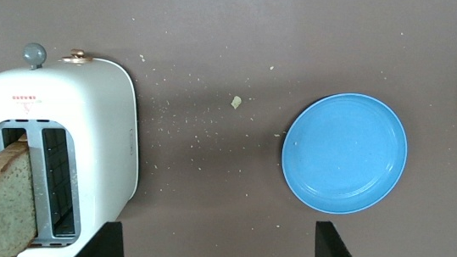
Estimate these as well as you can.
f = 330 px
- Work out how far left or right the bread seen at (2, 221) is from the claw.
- left: 22 centimetres
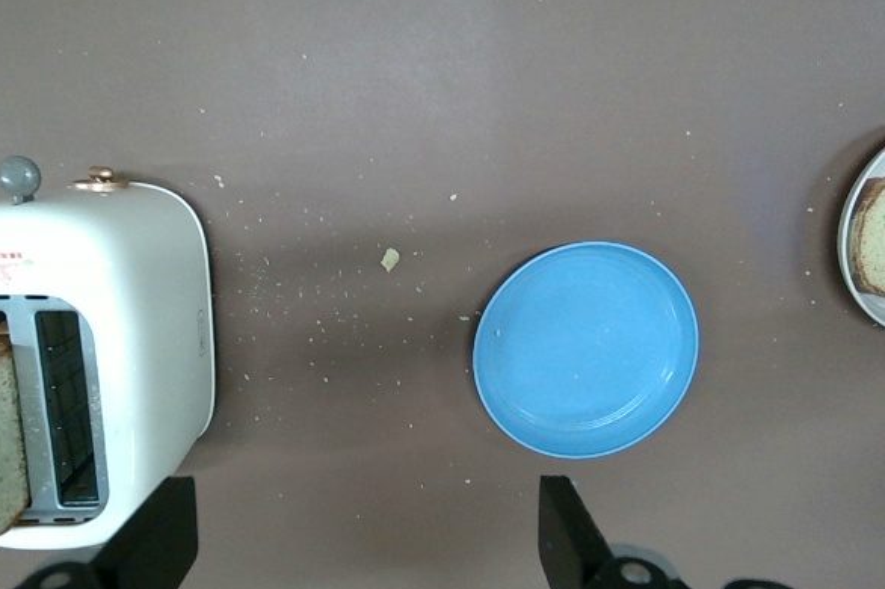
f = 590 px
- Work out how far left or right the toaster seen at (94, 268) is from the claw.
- left: 17 centimetres
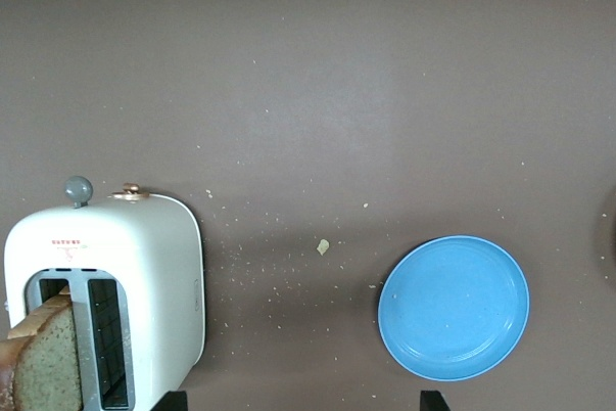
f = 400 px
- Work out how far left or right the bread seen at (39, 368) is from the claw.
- left: 22 centimetres
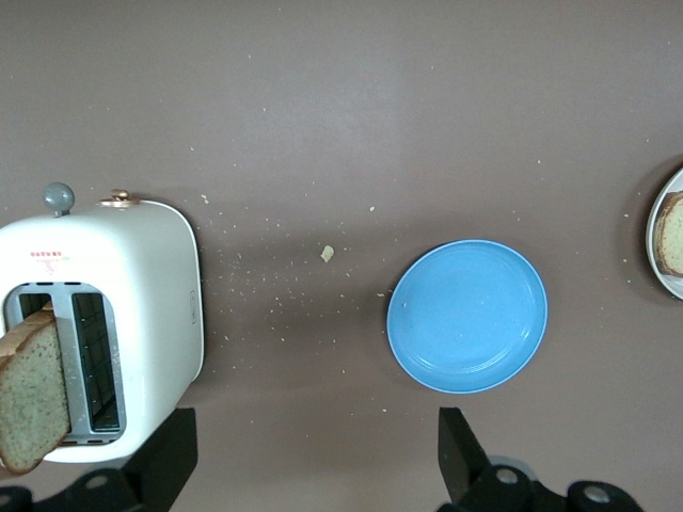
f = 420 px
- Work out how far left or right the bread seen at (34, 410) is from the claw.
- left: 23 centimetres
